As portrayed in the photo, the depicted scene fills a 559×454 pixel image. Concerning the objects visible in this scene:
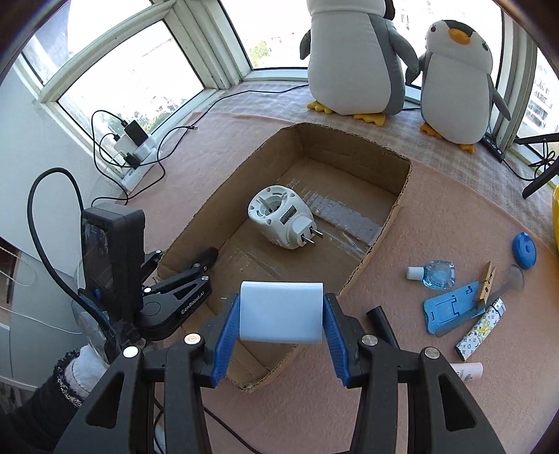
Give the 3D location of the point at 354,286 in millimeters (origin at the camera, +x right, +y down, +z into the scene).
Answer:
(76, 45, 209)

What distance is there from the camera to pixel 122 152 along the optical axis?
0.383 meters

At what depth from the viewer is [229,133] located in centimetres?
39.4

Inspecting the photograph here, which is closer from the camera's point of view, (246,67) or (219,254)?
(219,254)

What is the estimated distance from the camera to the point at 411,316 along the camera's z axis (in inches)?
7.01

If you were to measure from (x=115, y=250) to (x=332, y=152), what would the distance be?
260mm

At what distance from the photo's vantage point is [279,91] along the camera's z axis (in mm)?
428

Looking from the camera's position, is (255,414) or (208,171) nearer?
(255,414)

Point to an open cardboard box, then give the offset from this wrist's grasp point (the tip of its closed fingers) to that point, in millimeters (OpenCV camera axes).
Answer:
(395, 213), offset (99, -62, 39)

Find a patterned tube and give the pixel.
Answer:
(480, 330)

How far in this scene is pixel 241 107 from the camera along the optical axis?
440mm

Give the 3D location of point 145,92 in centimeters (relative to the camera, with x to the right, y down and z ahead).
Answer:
(-37.4, -41.7, 40.0)

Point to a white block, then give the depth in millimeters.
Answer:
(281, 313), 110 millimeters

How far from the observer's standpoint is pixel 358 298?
0.665 ft

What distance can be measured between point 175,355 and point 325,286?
172 mm

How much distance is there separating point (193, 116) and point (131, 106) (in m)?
0.191

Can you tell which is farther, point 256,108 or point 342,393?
point 256,108

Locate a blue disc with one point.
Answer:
(524, 250)

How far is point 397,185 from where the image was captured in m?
0.214

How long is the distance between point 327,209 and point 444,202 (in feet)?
0.518

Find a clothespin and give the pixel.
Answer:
(486, 285)

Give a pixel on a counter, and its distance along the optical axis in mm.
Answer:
(437, 217), 209 mm

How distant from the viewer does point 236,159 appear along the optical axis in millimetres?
346
